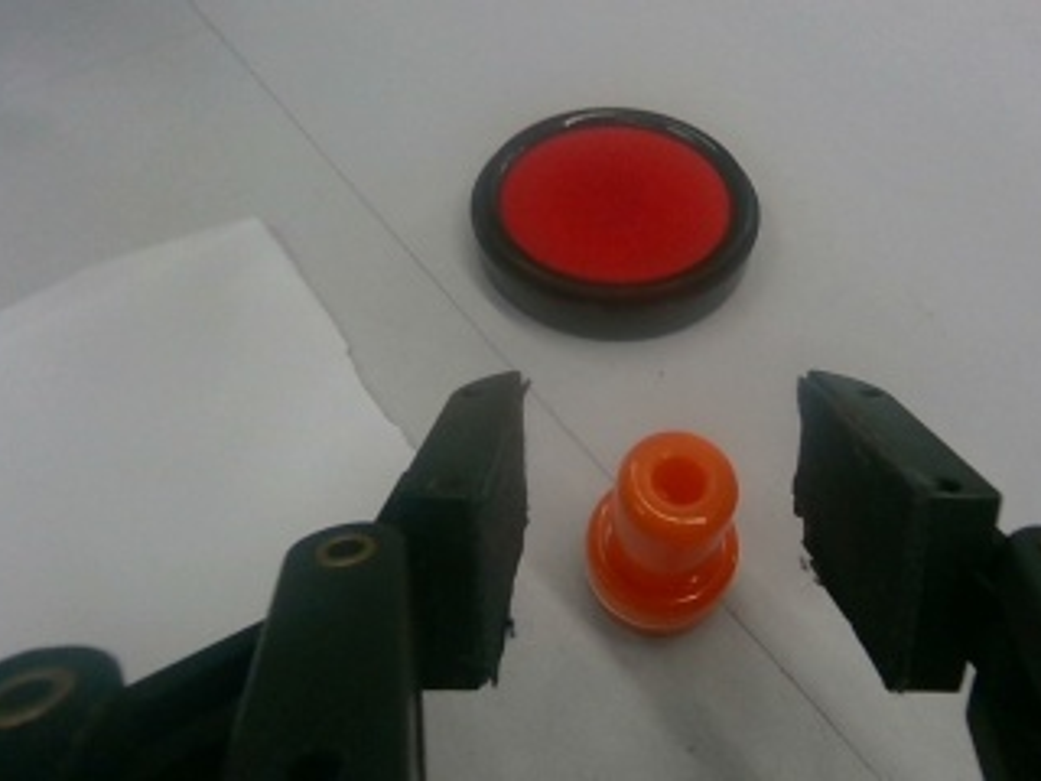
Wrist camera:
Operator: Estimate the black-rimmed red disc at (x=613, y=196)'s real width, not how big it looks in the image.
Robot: It's about 0.065 meters across.
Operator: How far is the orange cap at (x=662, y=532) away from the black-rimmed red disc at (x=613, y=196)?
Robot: Just about 0.104 meters.
